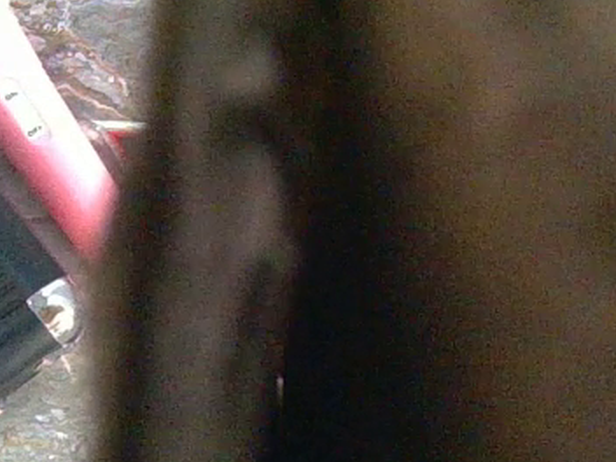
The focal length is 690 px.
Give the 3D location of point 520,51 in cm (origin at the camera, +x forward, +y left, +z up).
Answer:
(15.4, -4.7, 4.0)

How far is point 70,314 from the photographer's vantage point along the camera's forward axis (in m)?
0.200

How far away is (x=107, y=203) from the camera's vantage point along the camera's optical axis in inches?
9.69

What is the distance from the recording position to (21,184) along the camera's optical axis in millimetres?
259

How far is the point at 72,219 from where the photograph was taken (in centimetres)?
24.2

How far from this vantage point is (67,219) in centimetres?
24.2

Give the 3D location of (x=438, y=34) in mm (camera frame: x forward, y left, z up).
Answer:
(157, -29, 44)

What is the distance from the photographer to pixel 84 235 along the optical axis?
243 millimetres

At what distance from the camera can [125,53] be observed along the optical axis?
286 millimetres

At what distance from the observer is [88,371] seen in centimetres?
25.2

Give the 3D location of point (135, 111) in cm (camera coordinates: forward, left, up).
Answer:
(28.1, 7.1, 4.9)

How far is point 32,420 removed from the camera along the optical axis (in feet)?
0.796
